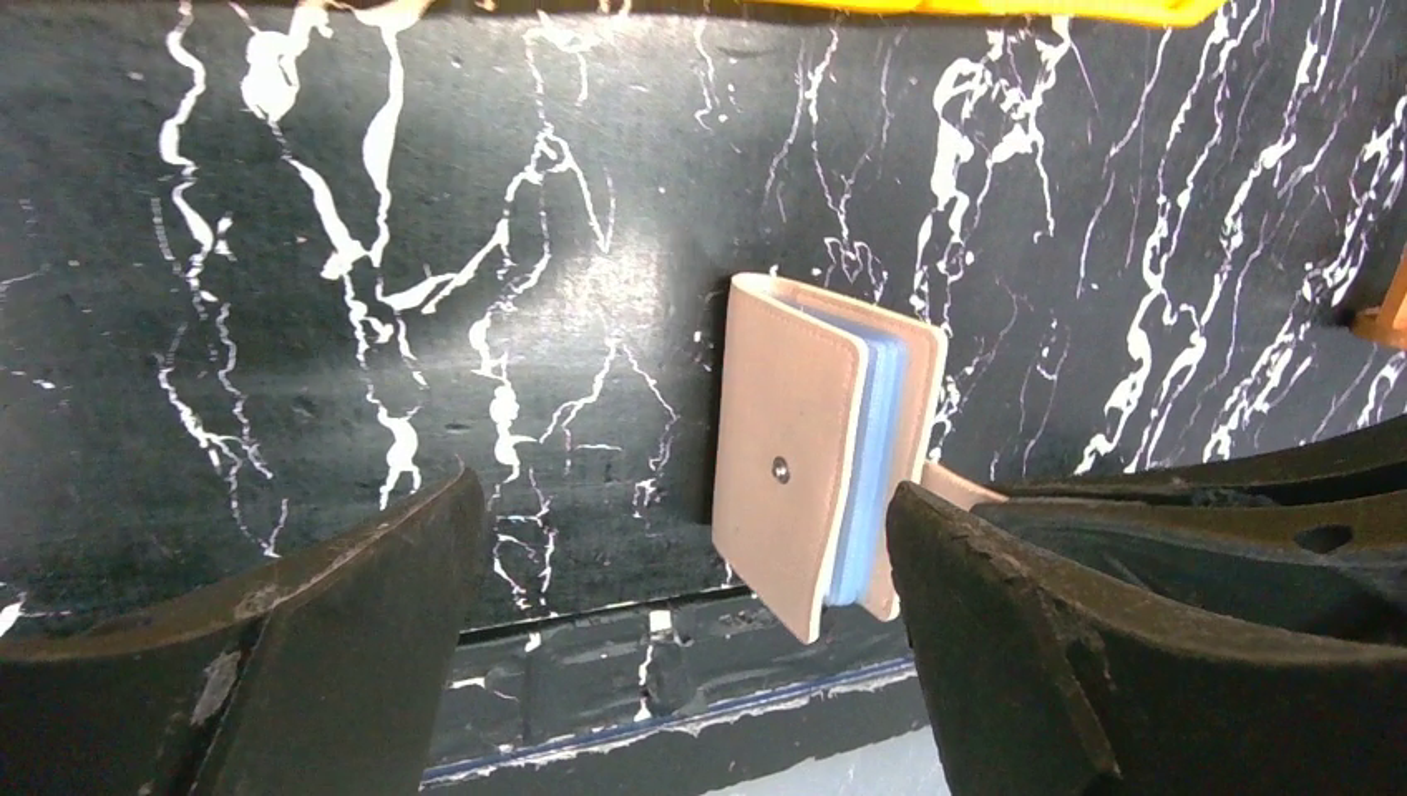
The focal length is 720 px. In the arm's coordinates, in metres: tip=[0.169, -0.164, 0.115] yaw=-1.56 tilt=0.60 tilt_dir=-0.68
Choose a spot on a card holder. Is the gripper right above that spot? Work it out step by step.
Card holder: at (833, 364)
Spot straight below the gripper: (558, 341)
Gap right in the image ≈ 0.063 m
Gap up in the image ≈ 0.005 m, ignoring height (the point only appears below the landing spot because of the viewpoint)
Image right, in the arm's axes = (cos(yaw), sin(yaw)) = (cos(-1.56), sin(-1.56)) = (0.011, -1.000)
Image up, in the arm's axes = (-sin(yaw), cos(yaw)) = (1.000, 0.011)
Move = gap right × image right + gap up × image up = 0.063 × (0.011, -1.000) + 0.005 × (1.000, 0.011) = (0.006, -0.063) m
Goal = tip + move = (0.169, -0.164) + (0.006, -0.063) = (0.175, -0.227) m
Length of the move = √(0.006² + (-0.063)²) = 0.063 m
Lined up (within 0.02 m)? 0.063 ≥ 0.02, so no
